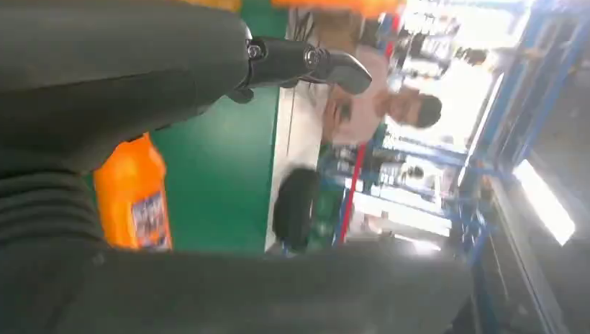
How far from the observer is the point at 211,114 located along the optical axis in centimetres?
59.5

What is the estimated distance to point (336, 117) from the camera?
4.687 feet

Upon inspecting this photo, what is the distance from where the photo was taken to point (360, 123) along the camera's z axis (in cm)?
160.1

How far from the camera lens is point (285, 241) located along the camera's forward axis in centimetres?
116.7
